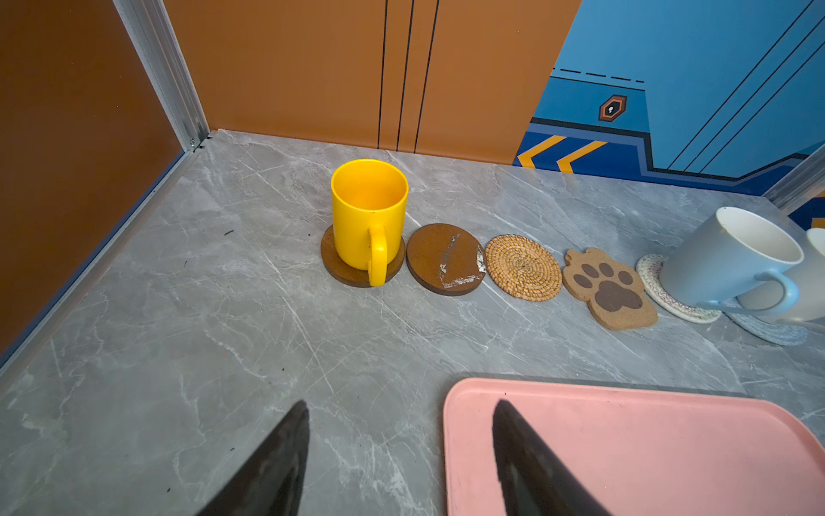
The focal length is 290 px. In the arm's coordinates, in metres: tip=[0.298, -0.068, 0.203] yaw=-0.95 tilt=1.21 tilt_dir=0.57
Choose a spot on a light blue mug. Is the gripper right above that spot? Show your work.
Light blue mug: pixel (737, 251)
Where the gripper would land: (366, 489)
Offset right in the picture ≈ 0.384 m
Offset up in the picture ≈ 0.184 m
Picture right, in the arm's axes = (cos(yaw), sin(yaw)) = (cos(-0.95), sin(-0.95)) = (0.582, -0.813)
Picture up, in the arm's axes = (-sin(yaw), cos(yaw)) = (0.813, 0.582)
Move = offset right · picture right + offset up · picture up = 0.384 · (0.582, -0.813) + 0.184 · (0.813, 0.582) = (0.373, -0.205) m
Goal = tip + move = (0.298, -0.068) + (0.373, -0.205) = (0.671, -0.273) m
Distance to move = √(0.373² + (-0.205)²) = 0.426 m
Lined up (within 0.02 m)? 0.426 ≥ 0.02, so no
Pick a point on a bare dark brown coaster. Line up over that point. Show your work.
Bare dark brown coaster: pixel (445, 253)
Where the gripper would land: (366, 489)
Offset right in the picture ≈ 0.086 m
Offset up in the picture ≈ 0.234 m
Picture right, in the arm's axes = (cos(yaw), sin(yaw)) = (cos(-0.95), sin(-0.95)) = (0.582, -0.813)
Picture up, in the arm's axes = (-sin(yaw), cos(yaw)) = (0.813, 0.582)
Move = offset right · picture right + offset up · picture up = 0.086 · (0.582, -0.813) + 0.234 · (0.813, 0.582) = (0.240, 0.066) m
Goal = tip + move = (0.298, -0.068) + (0.240, 0.066) = (0.538, -0.002) m
Distance to move = √(0.240² + 0.066²) = 0.249 m
Lined up before the move (within 0.02 m)? 0.249 ≥ 0.02, so no
